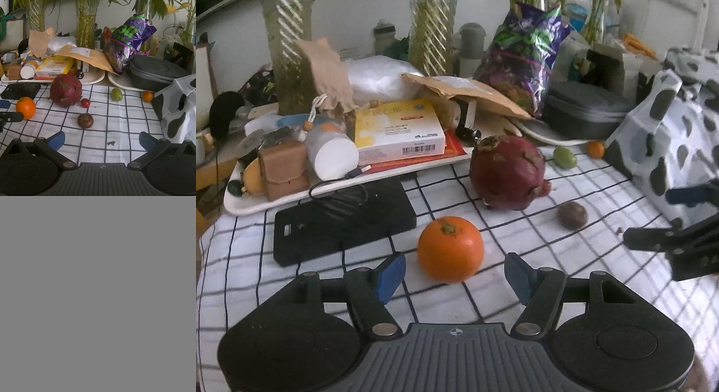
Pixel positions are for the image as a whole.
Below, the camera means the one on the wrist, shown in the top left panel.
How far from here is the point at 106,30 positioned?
62.5 cm

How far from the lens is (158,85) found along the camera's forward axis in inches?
10.39

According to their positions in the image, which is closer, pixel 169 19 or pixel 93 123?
pixel 93 123

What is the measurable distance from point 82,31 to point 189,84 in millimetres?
385

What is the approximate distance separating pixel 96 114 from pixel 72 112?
56 mm

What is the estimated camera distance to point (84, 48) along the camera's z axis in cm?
35.9

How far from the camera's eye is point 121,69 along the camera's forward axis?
1.083 feet

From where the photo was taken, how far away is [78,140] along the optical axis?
0.20 m

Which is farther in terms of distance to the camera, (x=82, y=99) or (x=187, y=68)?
(x=187, y=68)

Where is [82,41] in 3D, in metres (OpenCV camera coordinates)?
(-0.060, -0.212, 0.386)

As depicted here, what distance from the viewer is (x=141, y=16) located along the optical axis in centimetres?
25.3

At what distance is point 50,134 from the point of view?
0.21 meters

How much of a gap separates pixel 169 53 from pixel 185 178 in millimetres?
461

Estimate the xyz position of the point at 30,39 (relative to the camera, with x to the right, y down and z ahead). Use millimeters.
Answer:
(-237, -208, 305)

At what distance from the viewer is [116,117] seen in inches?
9.64

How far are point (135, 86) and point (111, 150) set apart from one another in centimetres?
18.8

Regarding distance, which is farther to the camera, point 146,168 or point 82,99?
point 82,99
